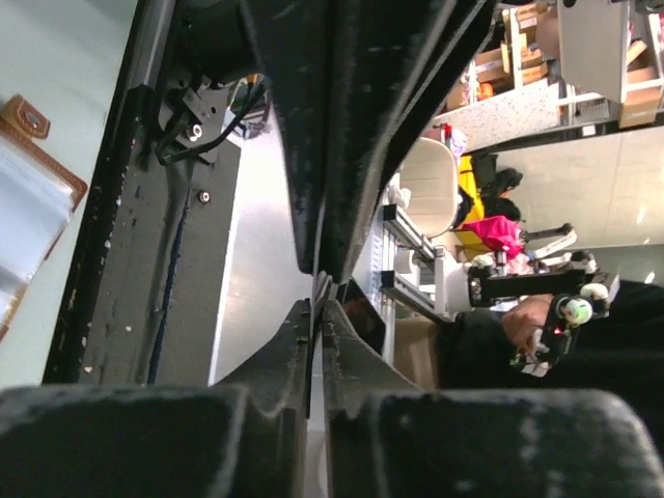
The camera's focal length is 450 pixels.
What's the distance to the surface at (661, 173) from the camera position?
A. 6545 millimeters
B. 10775 millimeters
C. 3975 millimeters
C

What distance separates the surface at (351, 217) from the camera?
A. 181 millimeters
B. 97 millimeters
B

How much more depth does the surface at (644, 190) have than the surface at (439, 184)?
A. 2712 millimeters
B. 1743 millimeters
A

From this vantage point, how far off is the surface at (363, 97)?
A. 53 millimeters
B. 169 millimeters
C. 115 millimeters
D. 78 millimeters
D

So how far away from us is the surface at (107, 107) in this picture?
A. 894 millimeters
B. 529 millimeters
C. 313 millimeters
C

So how far away from us is the surface at (43, 367) in this picture?
A. 567 millimeters
B. 120 millimeters
C. 260 millimeters
D. 1235 millimeters
C

